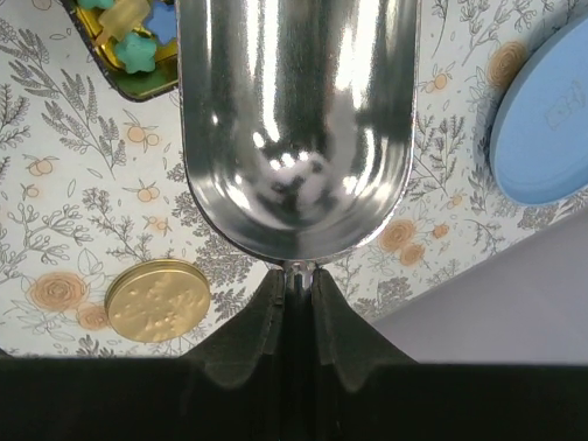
camera range to the spot at pixel (511, 252) (cm) ... 58.5
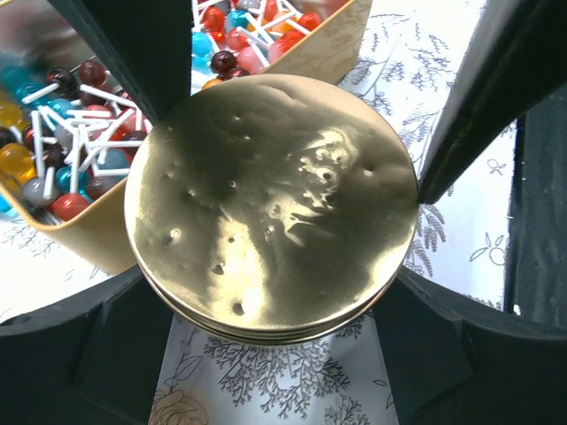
camera range to the spot at pixel (322, 158) (cm) ... 9.9
